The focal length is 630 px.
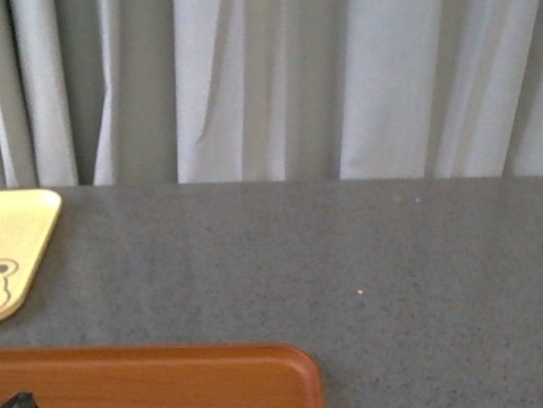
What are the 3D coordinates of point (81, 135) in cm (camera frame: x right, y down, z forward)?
(-21.0, -7.5, 70.1)

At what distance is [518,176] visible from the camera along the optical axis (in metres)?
0.74

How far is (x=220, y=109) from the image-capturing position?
681 millimetres

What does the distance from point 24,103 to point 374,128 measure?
0.37m

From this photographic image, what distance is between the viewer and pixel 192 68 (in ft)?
2.14

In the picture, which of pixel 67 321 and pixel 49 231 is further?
pixel 49 231

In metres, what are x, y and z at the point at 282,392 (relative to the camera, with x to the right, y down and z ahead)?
(0.008, 0.131, 0.425)

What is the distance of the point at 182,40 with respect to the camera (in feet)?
2.10

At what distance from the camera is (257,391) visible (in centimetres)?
42.6

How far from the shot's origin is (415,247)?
1.982 ft

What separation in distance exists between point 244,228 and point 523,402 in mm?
309

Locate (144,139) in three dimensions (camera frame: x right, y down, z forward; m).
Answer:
(-0.141, -0.071, 0.710)

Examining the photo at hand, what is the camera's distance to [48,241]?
59.8 cm

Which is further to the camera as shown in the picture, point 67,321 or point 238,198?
point 238,198

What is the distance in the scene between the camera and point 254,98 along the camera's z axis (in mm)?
676

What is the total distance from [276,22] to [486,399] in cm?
41.1

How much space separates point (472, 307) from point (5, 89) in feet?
1.64

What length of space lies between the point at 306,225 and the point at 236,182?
0.12m

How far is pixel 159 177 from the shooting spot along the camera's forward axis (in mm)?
735

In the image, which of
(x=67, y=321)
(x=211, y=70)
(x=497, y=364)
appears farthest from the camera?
(x=211, y=70)

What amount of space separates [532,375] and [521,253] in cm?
17.1

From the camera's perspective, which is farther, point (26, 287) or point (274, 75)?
point (274, 75)

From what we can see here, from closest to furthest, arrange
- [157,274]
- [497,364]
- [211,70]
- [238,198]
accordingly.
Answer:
[497,364] → [157,274] → [211,70] → [238,198]
